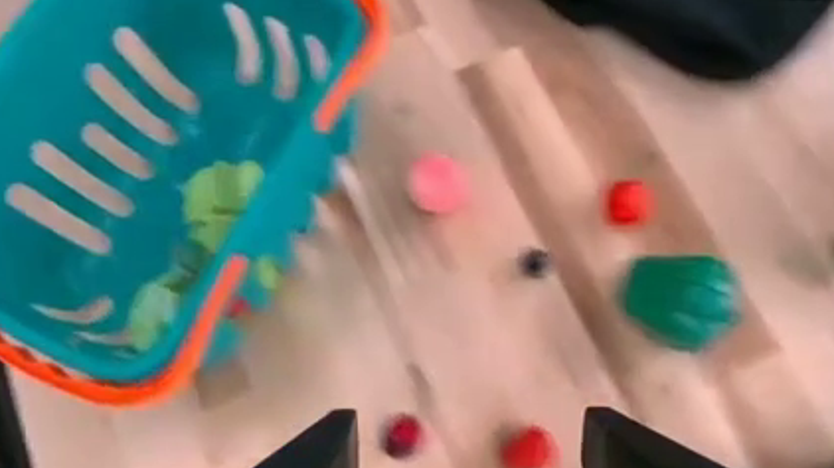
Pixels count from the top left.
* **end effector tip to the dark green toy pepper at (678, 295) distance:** 0.238 m
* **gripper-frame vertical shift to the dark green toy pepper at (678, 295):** 0.041 m down
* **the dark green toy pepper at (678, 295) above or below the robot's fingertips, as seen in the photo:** above
